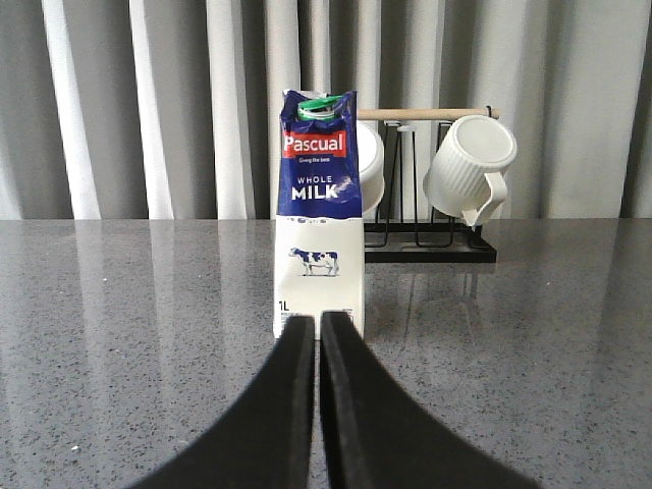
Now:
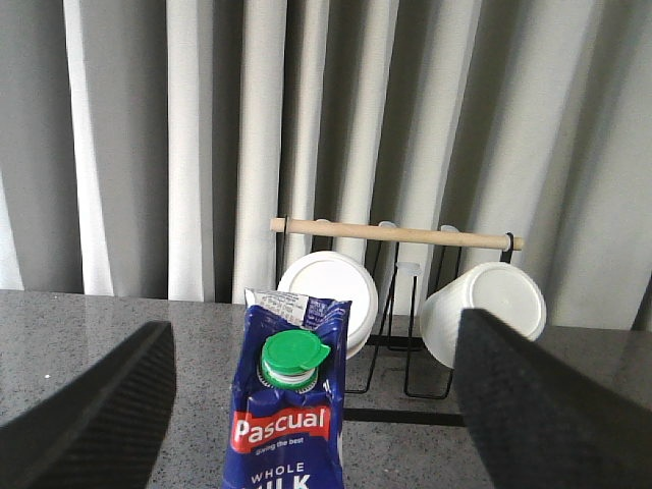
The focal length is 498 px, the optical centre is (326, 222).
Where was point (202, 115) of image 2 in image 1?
[236, 55]
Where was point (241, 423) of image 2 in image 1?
[288, 138]
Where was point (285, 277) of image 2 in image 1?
hidden
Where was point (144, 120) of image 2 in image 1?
[191, 68]
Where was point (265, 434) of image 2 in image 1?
[304, 147]
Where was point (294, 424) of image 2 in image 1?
[323, 147]
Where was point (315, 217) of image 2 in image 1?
hidden
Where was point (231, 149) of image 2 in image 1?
[261, 86]
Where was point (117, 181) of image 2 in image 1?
[173, 118]
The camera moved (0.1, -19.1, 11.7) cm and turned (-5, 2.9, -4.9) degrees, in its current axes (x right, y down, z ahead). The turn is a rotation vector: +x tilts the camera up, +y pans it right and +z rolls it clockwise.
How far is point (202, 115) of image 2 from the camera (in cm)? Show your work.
Same point in image 1: (236, 55)
Lens distortion: small
Corrected for the turn = (236, 55) rotated by (5, -2.9, 4.9) degrees = (223, -5)
Shift in y = -5 − 115 = -120 px
Pixels from centre = -5 − 222 = -227 px
Depth = (focal length × move down − pixels from centre × move ahead) ÷ shift = (498 × (-19.1) − (-227) × 11.7) ÷ (-120) = (-9511.8 − (-2655.9)) ÷ (-120) = -6855.9 ÷ (-120) = 57.1 cm
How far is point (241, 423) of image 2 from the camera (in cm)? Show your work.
Same point in image 1: (288, 138)
Lens distortion: small
Corrected for the turn = (288, 138) rotated by (5, -2.9, 4.9) degrees = (271, 88)
Shift in y = 88 − 423 = -335 px
Pixels from centre = 88 − 222 = -134 px
Depth = (focal length × move down − pixels from centre × move ahead) ÷ shift = (498 × (-19.1) − (-134) × 11.7) ÷ (-335) = (-9511.8 − (-1567.8)) ÷ (-335) = -7944 ÷ (-335) = 23.7 cm
